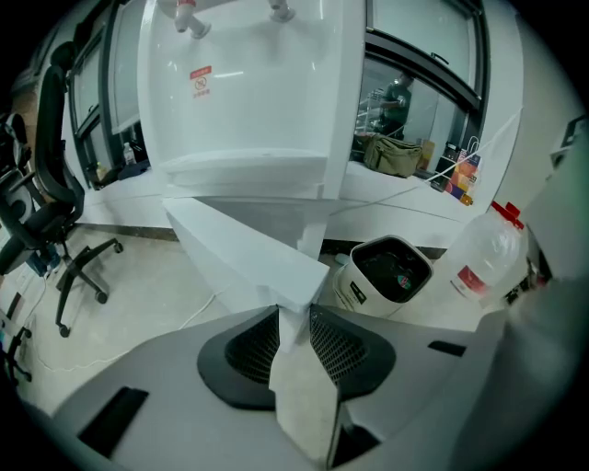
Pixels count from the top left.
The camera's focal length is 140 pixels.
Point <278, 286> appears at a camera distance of 10.2 cm.
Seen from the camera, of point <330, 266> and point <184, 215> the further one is point <330, 266>.
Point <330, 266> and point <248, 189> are 52.6 cm apart.
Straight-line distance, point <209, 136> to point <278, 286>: 21.6 cm.
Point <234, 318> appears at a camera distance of 8.0 cm.
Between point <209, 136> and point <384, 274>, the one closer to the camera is point <209, 136>.
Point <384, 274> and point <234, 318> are 47.2 cm apart.
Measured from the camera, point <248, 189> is 17.6 cm away.
